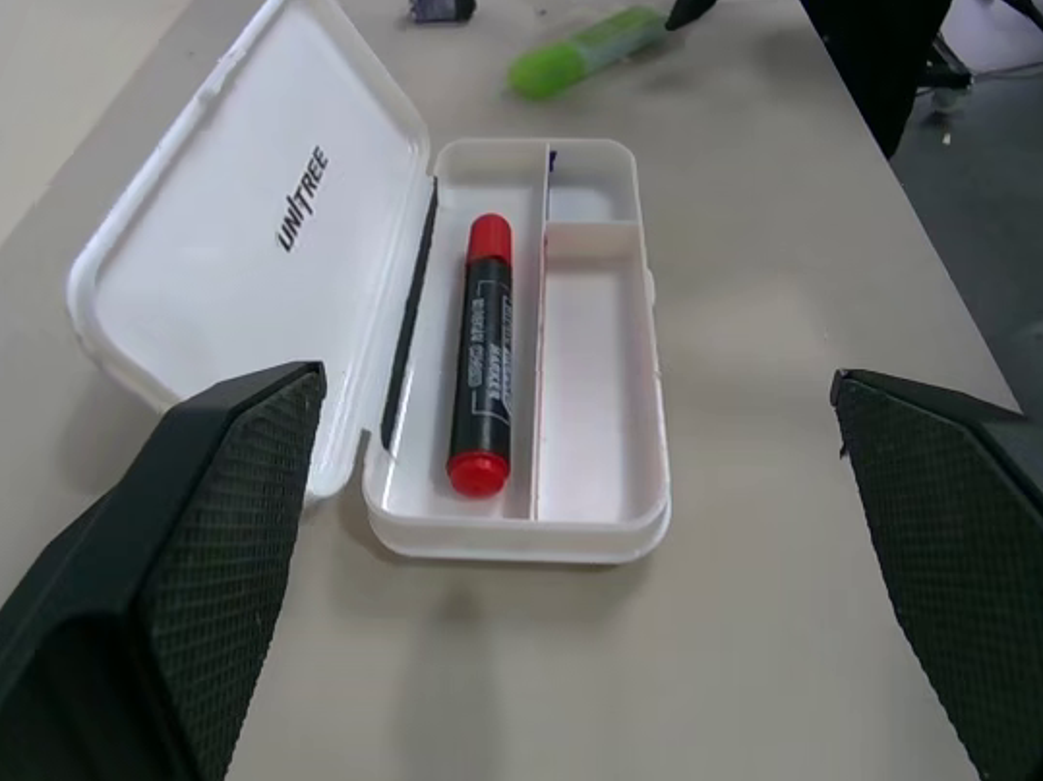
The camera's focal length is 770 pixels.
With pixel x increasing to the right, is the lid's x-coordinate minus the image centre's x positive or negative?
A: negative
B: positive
A
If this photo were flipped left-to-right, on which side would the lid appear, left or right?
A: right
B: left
A
